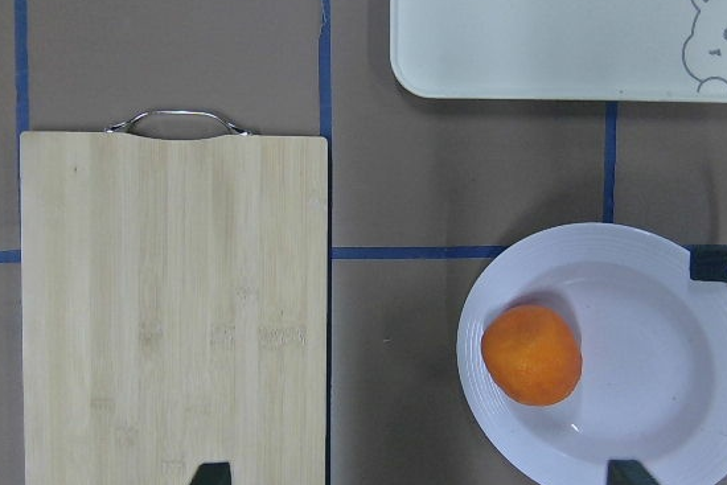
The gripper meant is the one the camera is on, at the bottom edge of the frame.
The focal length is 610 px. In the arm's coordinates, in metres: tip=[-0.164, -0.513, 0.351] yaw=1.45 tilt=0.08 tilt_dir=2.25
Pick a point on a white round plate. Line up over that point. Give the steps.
White round plate: at (669, 394)
Where the gripper would land: (357, 304)
Offset right in the image ≈ 0.268 m
Offset up in the image ≈ -0.082 m
Image right, in the arm's axes = (cos(yaw), sin(yaw)) = (cos(1.45), sin(1.45)) = (0.121, 0.993)
Image up, in the arm's axes = (-sin(yaw), cos(yaw)) = (-0.993, 0.121)
Move = offset right * image right + offset up * image up = 0.268 * (0.121, 0.993) + (-0.082) * (-0.993, 0.121) = (0.114, 0.256) m
Goal = tip + move = (-0.164, -0.513) + (0.114, 0.256) = (-0.050, -0.257) m
Distance to move = sqrt(0.114^2 + 0.256^2) = 0.280 m
Already lined up (within 0.02 m)? 0.280 >= 0.02, so no
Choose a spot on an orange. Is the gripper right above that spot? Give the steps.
Orange: at (530, 348)
Where the gripper would land: (357, 304)
Offset right in the image ≈ 0.135 m
Offset up in the image ≈ -0.032 m
Image right, in the arm's axes = (cos(yaw), sin(yaw)) = (cos(1.45), sin(1.45)) = (0.121, 0.993)
Image up, in the arm's axes = (-sin(yaw), cos(yaw)) = (-0.993, 0.121)
Move = offset right * image right + offset up * image up = 0.135 * (0.121, 0.993) + (-0.032) * (-0.993, 0.121) = (0.048, 0.130) m
Goal = tip + move = (-0.164, -0.513) + (0.048, 0.130) = (-0.116, -0.383) m
Distance to move = sqrt(0.048^2 + 0.130^2) = 0.139 m
Lined up (within 0.02 m)? 0.139 >= 0.02, so no
